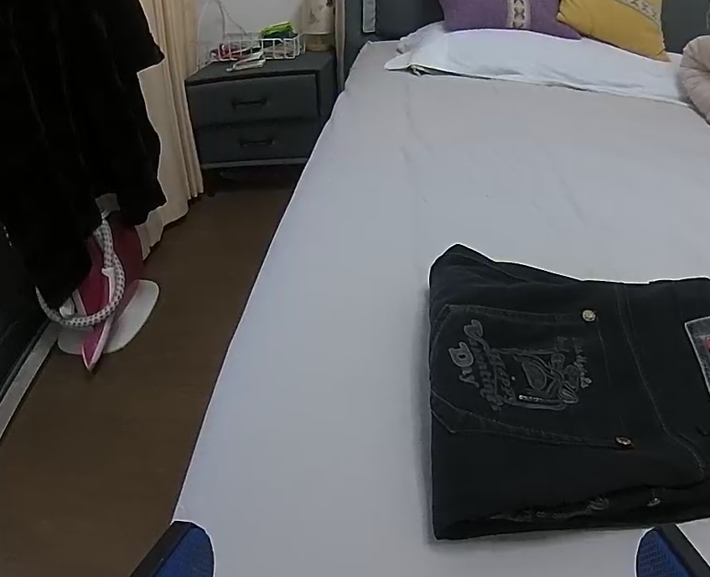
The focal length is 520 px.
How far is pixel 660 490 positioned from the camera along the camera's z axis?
7.77 inches

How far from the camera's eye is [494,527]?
0.666 feet

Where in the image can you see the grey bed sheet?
(524,193)

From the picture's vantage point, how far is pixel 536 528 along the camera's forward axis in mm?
201

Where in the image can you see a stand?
(38, 84)

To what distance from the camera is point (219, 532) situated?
0.215 metres
